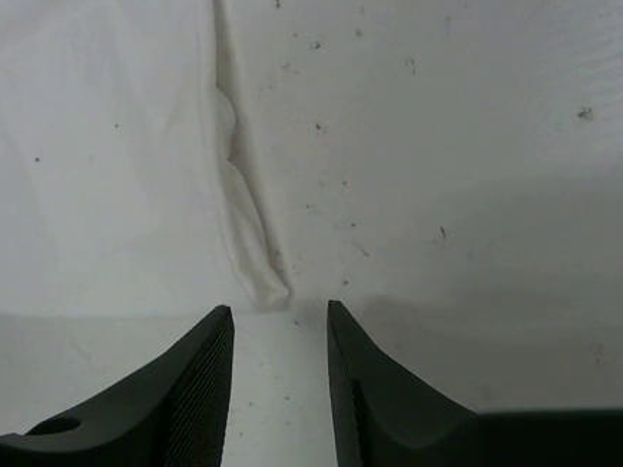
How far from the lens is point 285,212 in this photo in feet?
0.588

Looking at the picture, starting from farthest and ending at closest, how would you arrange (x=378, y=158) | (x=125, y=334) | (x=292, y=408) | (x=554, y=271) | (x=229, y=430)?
(x=125, y=334)
(x=229, y=430)
(x=292, y=408)
(x=378, y=158)
(x=554, y=271)

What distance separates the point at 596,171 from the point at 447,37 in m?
0.048

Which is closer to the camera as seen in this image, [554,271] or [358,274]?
[554,271]

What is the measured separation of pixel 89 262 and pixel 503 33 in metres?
0.199

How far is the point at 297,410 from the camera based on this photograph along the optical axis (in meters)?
0.188

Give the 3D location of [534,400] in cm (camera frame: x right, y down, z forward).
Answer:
(5.5, 4.1, 13.9)

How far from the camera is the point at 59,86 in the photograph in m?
0.247

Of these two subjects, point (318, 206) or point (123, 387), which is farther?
point (318, 206)

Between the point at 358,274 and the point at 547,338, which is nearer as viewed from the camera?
the point at 547,338

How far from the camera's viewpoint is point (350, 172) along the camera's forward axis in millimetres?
162

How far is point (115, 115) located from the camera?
0.740 ft

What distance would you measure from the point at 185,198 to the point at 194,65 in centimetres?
4.7

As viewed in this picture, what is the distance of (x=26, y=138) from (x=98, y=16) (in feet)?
0.271

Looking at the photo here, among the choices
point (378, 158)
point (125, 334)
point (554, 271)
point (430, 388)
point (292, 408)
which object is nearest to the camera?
point (430, 388)

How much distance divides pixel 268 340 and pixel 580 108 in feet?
0.388

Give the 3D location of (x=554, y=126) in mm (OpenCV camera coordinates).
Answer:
(55, -24, 128)

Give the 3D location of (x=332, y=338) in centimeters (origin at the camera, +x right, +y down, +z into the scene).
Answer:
(0.5, 2.3, 12.5)

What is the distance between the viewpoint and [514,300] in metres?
0.139

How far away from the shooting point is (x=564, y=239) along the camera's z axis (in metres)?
0.130

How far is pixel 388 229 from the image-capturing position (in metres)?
0.157

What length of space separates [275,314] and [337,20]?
3.68 inches

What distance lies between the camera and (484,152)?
0.454ft
